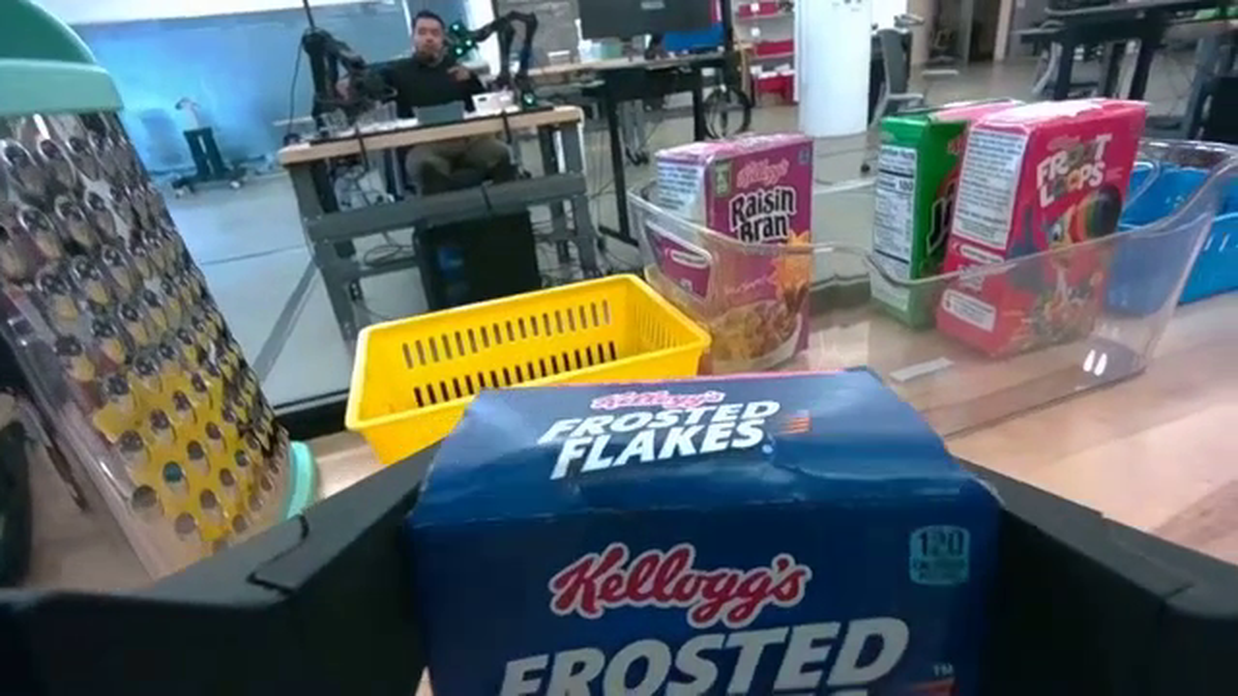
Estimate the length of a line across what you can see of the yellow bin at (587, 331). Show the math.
Actual size ≈ 15.3 cm
Opposite edges: (348, 404), (673, 308)
Apparent size = √((673 - 348)² + (404 - 308)²) = 339 px
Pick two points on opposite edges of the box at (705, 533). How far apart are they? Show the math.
Actual size ≈ 6.5 cm
Opposite edges: (409, 533), (995, 533)
Apparent size = 995 - 409 = 586 px
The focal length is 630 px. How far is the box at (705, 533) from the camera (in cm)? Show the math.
Distance = focal length × actual size / apparent size = 630 × 6.5 / 586 = 7.0 cm
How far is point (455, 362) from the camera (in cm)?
34.7
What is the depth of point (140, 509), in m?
0.19
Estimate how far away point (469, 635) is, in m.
0.07
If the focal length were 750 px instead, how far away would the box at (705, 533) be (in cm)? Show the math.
Distance = focal length × actual size / apparent size = 750 × 6.5 / 586 = 8.3 cm
